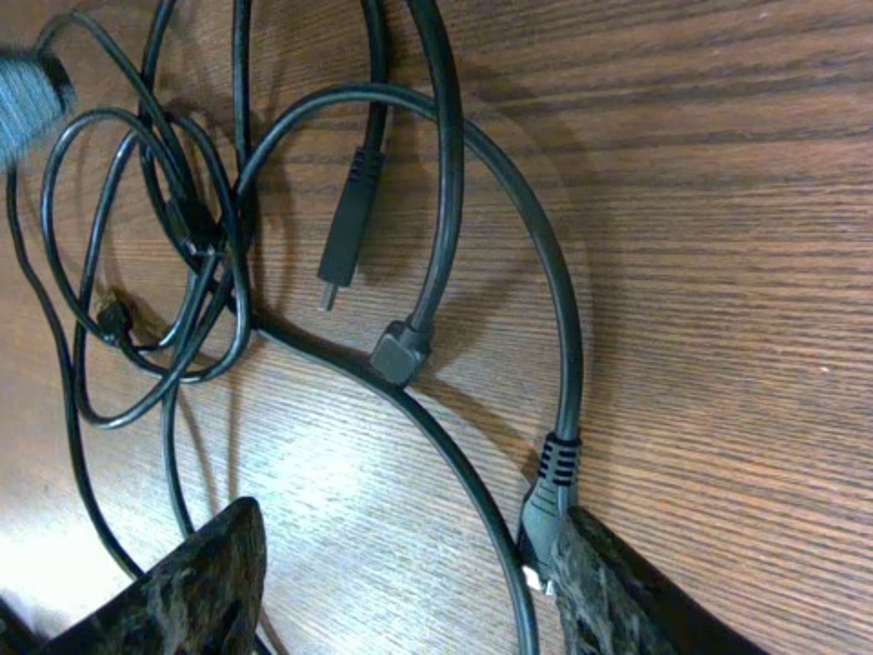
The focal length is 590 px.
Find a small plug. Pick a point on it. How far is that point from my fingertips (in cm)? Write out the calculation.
Where the fingertips would meet: at (412, 542), depth ≈ 9.5 cm
Small plug: at (351, 217), depth ≈ 18.7 cm
Forward = object depth - fingertip depth = 18.7 - 9.5 = 9.2 cm
Right of the fingertips ≈ -1.9 cm
Down from the fingertips ≈ -6.9 cm
Straight-line distance = √(forward² + right² + down²) = √(9.2² + (-1.9)² + (-6.9)²) = 11.7 cm
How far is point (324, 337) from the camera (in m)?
0.216
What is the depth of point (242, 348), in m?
0.236
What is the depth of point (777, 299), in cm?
12.6
